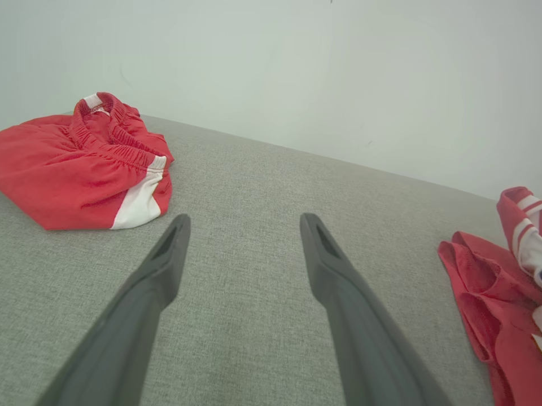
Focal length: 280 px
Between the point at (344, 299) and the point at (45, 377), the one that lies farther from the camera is the point at (45, 377).
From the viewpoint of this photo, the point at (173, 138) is thirty-nine centimetres away.
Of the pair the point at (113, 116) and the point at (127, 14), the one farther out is the point at (127, 14).
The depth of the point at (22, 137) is twenty-three centimetres.
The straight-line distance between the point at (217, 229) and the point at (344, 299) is eighteen centimetres.
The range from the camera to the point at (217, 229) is twenty-four centimetres.
